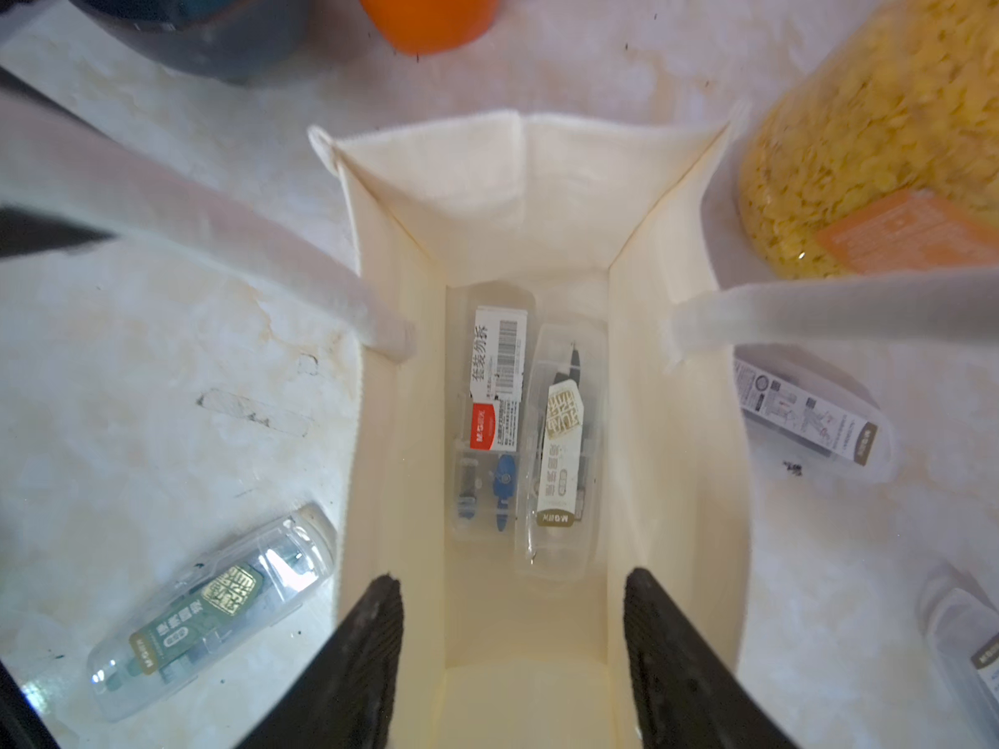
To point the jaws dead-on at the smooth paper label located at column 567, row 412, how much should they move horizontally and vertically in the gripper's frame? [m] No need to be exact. right by 0.03, down by 0.05
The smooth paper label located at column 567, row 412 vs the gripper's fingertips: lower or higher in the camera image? higher
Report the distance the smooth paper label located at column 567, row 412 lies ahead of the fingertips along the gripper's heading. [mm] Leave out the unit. 152
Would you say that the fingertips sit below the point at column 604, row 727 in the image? no
